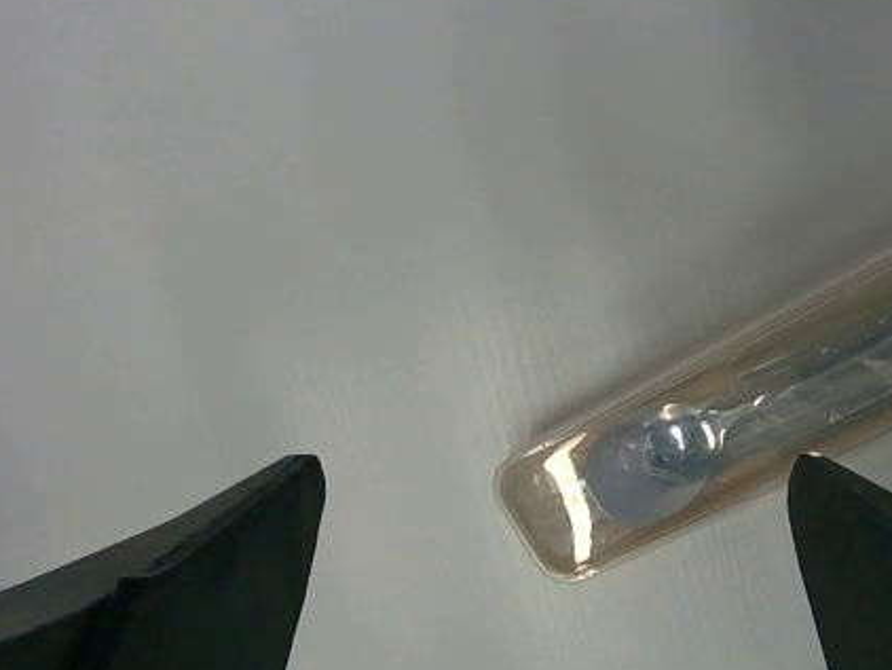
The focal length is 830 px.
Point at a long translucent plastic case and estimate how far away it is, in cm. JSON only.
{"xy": [829, 379], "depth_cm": 25.6}
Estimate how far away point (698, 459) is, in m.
0.27
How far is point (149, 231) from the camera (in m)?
0.33
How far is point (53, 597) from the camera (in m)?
0.09
